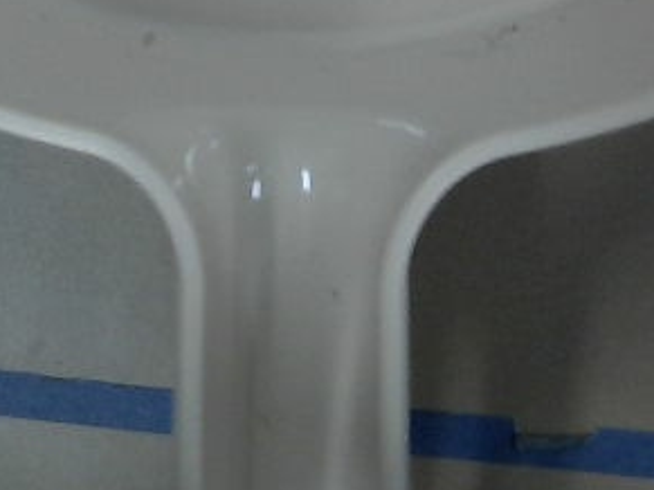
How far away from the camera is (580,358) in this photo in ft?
0.69

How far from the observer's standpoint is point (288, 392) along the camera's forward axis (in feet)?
0.47

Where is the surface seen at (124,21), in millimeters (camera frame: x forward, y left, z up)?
(181, 36, 40)

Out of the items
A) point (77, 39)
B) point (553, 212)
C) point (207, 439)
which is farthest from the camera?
point (553, 212)

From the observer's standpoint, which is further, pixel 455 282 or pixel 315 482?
pixel 455 282

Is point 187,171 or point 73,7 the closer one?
point 187,171

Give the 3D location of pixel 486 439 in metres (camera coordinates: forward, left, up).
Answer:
(0.212, -0.031, -0.038)

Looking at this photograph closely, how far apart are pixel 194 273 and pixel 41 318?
0.07 metres

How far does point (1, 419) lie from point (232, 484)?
0.275 ft

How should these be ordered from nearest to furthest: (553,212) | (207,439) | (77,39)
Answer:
(207,439)
(77,39)
(553,212)

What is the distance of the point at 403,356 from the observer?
14.5cm

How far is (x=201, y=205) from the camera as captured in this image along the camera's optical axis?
0.473 ft

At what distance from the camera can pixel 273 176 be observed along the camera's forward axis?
148mm

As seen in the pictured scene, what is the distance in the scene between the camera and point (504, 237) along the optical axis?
0.20 meters

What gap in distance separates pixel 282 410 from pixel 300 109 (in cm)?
4.4

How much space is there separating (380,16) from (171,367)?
0.259 feet

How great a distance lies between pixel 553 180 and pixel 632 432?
0.173 ft

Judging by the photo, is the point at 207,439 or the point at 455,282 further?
the point at 455,282

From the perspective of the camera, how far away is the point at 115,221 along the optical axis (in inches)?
7.85

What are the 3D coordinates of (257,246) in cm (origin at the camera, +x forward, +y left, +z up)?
(14.6, 1.0, 0.0)

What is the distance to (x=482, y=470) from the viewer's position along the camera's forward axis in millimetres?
214

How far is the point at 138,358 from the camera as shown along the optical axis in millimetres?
206

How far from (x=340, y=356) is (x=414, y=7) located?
0.07m
